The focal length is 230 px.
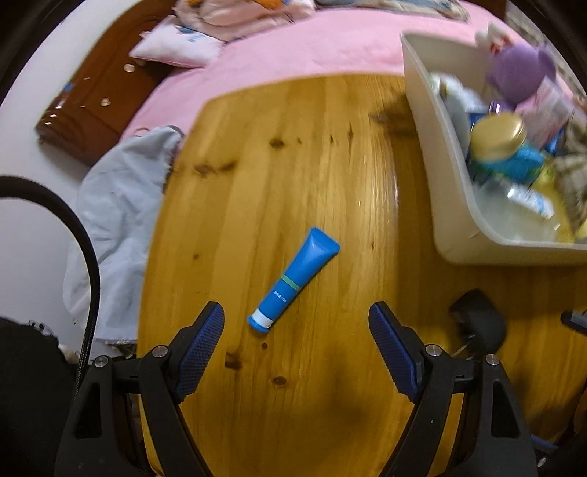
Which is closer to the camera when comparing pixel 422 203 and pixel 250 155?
pixel 422 203

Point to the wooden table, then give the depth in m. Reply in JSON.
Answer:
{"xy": [278, 176], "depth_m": 0.218}

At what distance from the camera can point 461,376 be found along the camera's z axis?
0.180ft

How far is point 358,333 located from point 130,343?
46.7cm

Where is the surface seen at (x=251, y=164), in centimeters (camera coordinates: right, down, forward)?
(-4.8, -8.8, 23.3)

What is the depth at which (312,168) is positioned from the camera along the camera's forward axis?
21.0 cm

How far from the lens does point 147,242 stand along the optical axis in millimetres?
434

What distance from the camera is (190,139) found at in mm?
285

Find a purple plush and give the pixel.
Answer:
[520,69]

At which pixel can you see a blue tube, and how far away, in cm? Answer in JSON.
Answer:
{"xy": [293, 280], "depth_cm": 17.2}

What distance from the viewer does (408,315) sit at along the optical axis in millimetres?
152

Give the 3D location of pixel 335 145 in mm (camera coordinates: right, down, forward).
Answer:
(41, -100, 210)

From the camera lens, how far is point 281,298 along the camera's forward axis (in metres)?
0.171

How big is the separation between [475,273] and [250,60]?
0.760 metres

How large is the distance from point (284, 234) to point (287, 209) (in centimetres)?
2.4

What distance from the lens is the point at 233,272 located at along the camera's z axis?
0.204m

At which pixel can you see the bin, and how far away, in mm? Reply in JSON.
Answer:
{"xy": [440, 146], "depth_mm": 120}

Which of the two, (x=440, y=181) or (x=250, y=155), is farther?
(x=250, y=155)

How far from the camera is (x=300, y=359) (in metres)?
0.167

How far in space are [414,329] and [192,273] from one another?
21.5 cm

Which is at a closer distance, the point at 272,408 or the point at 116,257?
the point at 272,408

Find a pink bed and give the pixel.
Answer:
(293, 44)

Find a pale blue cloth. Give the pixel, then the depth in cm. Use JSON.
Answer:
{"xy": [121, 205], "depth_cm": 41.1}
